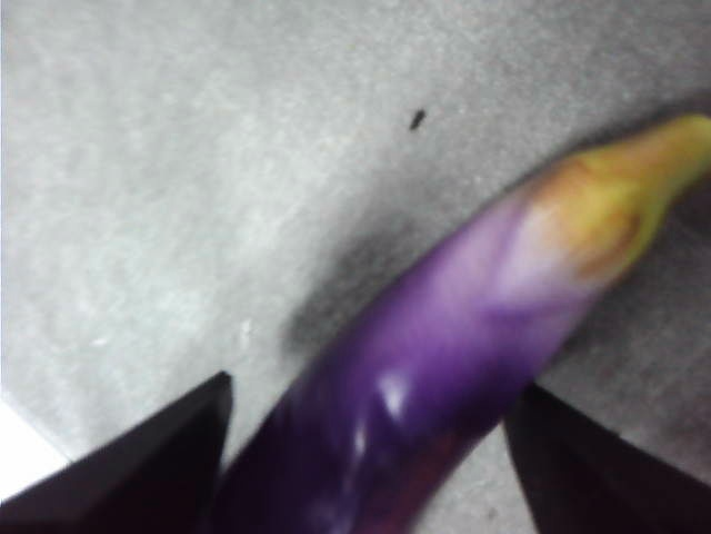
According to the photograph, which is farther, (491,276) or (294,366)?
(294,366)

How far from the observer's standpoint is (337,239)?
0.123m

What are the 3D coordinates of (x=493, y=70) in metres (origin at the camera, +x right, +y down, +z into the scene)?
(0.027, -0.041, 0.106)

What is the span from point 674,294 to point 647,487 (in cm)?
4.9

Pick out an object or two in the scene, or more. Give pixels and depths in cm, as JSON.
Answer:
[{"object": "table", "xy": [168, 166], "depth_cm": 13.2}, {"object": "eggplant", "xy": [446, 367], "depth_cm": 8.5}]

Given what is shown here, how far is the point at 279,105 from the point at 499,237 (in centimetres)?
6.4

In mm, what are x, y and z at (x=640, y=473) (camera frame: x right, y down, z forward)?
(41, 31, 75)

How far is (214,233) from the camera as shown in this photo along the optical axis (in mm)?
132

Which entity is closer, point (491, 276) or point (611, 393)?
point (491, 276)

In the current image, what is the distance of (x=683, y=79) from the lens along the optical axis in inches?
3.81

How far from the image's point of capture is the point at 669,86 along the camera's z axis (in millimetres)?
98

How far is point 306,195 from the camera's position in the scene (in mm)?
123

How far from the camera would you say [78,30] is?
131 mm

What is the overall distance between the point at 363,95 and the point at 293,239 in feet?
0.127

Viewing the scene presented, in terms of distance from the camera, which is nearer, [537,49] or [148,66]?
[537,49]

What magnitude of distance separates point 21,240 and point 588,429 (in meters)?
0.160

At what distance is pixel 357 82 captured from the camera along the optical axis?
11.4cm

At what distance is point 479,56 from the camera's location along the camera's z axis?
0.106 m
